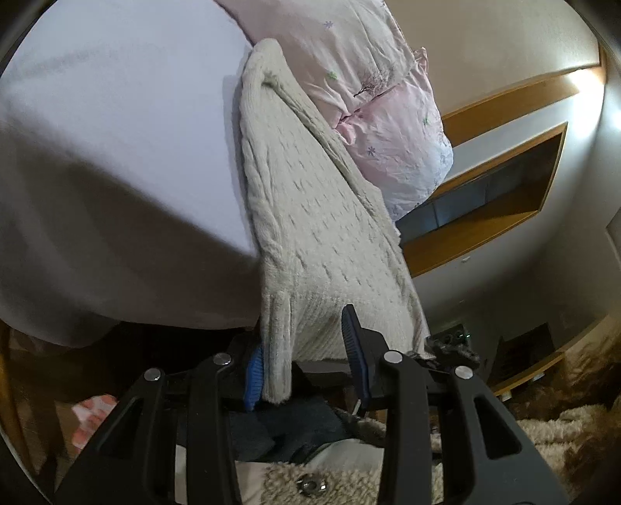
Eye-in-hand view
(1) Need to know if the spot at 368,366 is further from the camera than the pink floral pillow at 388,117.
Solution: no
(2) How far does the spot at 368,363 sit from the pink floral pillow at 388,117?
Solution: 23.7 inches
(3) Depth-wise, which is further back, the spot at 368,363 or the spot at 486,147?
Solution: the spot at 486,147
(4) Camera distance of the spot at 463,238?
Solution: 63.8 inches
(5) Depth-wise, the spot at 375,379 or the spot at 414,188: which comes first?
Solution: the spot at 375,379
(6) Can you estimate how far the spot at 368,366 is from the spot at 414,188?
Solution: 27.3 inches
